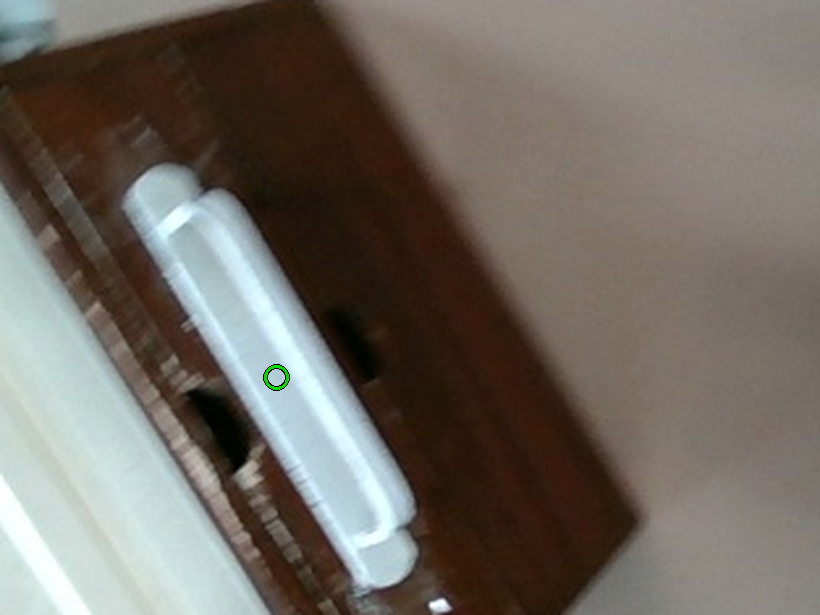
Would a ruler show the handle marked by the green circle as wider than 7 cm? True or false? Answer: false
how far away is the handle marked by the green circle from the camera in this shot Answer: roughly 44.1 cm
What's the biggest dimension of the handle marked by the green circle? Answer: roughly 21.2 cm
